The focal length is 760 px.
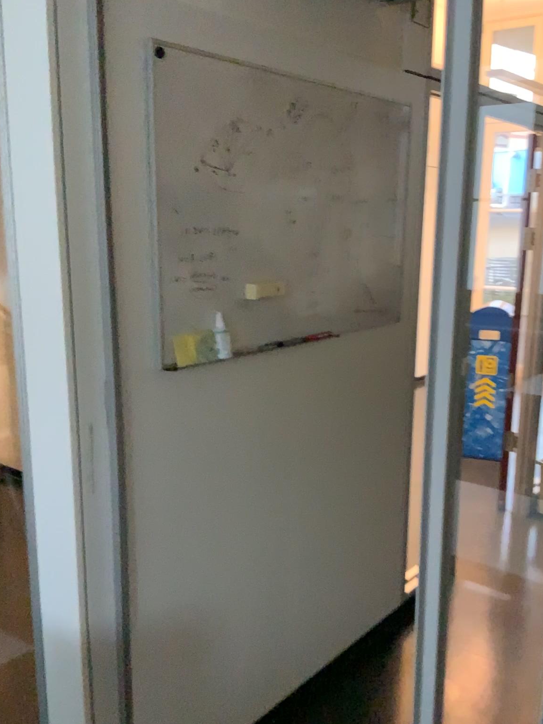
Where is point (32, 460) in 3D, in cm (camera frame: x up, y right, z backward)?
(-24, -57, -183)

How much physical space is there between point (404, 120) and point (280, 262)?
2.79ft

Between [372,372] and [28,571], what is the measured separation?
1364 mm

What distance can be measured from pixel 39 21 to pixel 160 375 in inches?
32.1

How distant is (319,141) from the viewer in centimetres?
229

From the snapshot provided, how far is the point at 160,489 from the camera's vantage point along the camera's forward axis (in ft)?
6.37

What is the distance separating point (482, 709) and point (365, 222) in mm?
1708

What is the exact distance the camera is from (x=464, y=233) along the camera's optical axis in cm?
107

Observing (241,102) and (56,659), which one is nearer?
(56,659)

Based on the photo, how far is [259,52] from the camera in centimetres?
204

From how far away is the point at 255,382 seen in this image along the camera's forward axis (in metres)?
2.21

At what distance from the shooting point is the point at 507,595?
3349 mm

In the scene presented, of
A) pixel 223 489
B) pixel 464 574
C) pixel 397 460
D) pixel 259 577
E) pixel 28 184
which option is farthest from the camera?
pixel 464 574

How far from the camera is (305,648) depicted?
260cm

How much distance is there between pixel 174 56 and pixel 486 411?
3.31 m

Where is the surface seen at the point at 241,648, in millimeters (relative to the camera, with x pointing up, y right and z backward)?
(-884, -93, -2312)

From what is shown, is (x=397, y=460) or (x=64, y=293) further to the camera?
(x=397, y=460)

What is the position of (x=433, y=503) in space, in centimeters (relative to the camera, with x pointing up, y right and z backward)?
(-21, 24, -113)

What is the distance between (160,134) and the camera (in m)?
1.78

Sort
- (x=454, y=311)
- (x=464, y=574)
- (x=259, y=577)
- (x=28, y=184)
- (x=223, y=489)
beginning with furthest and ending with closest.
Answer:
(x=464, y=574), (x=259, y=577), (x=223, y=489), (x=28, y=184), (x=454, y=311)

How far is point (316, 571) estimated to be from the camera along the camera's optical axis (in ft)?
8.49

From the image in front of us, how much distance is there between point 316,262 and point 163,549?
0.97 m

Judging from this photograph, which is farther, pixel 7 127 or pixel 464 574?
pixel 464 574
